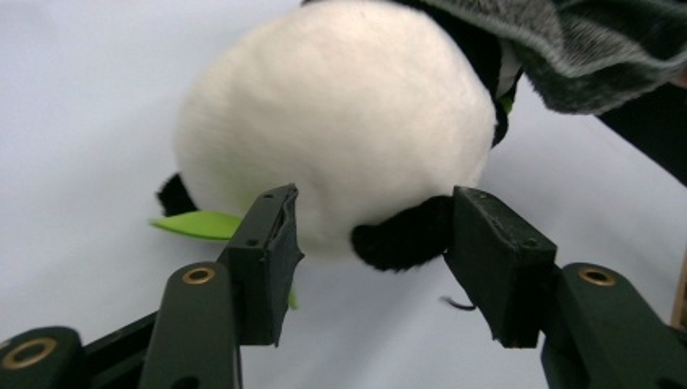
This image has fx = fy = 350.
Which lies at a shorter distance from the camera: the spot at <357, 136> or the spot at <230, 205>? The spot at <357, 136>
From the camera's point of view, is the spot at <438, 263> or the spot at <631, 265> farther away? The spot at <631, 265>
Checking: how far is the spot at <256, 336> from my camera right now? 3.0 inches
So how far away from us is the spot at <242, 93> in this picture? 4.9 inches
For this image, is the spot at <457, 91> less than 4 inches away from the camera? No
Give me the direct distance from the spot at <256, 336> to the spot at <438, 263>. 7.1 inches
